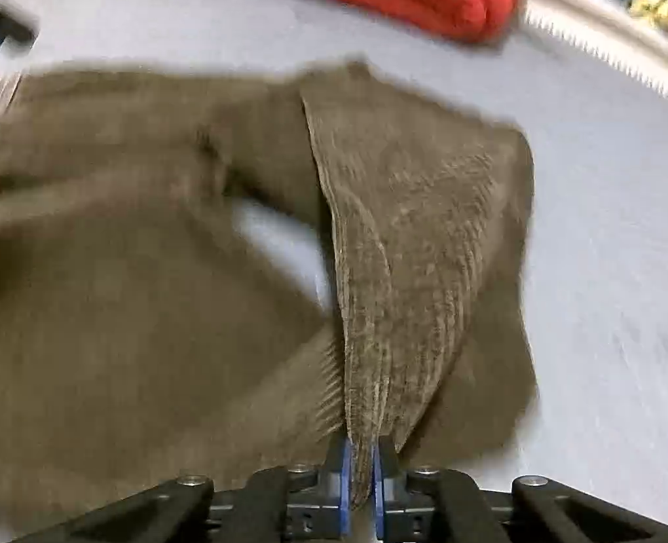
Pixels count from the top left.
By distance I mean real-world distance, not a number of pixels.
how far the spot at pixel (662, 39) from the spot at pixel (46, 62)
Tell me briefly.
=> Just about 1355 millimetres.
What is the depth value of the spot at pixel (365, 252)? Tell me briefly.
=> It's 261 millimetres away.
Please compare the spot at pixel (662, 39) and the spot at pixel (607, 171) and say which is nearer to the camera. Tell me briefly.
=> I'd say the spot at pixel (607, 171).
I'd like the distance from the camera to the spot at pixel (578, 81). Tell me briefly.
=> It's about 837 millimetres away.
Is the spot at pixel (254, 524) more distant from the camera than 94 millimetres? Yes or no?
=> no
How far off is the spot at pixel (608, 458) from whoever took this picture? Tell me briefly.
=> I'd estimate 286 millimetres.
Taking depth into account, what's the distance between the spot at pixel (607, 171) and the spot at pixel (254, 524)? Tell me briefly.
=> Somewhere around 664 millimetres.
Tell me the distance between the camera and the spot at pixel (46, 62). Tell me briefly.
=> I'd say 550 millimetres.
